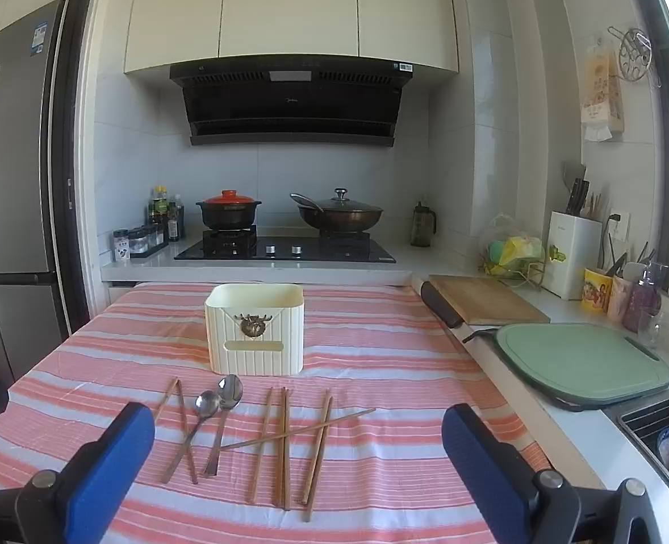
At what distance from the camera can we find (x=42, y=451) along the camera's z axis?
29.4 cm

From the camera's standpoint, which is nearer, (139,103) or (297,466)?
(297,466)

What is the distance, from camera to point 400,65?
1.105 metres

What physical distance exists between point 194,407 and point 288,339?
7.32 inches

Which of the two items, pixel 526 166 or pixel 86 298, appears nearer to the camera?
pixel 86 298

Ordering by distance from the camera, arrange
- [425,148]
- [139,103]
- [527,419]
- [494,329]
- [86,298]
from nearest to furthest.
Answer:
[527,419]
[494,329]
[86,298]
[139,103]
[425,148]

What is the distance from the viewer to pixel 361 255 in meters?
1.237

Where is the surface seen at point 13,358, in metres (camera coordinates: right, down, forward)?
(-1.352, 0.342, 0.976)

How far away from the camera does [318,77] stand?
1.196 m

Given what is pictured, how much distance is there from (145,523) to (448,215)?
4.422ft

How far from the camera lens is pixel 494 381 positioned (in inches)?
21.34

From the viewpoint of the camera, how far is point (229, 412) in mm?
459

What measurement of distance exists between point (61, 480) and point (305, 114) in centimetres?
147.2

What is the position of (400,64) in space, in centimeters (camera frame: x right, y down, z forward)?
(25.8, -76.1, 110.5)

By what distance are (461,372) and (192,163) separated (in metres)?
1.431

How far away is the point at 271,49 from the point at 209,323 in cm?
102.0

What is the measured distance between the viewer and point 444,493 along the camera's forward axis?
331 mm

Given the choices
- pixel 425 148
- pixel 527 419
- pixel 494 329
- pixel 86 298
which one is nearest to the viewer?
pixel 527 419

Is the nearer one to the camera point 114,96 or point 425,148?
point 114,96

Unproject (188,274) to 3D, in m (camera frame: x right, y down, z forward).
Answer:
(-0.450, 0.004, 1.018)

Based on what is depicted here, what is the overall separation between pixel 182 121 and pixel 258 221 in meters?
0.618

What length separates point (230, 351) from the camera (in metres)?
0.547

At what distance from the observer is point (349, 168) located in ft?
5.093
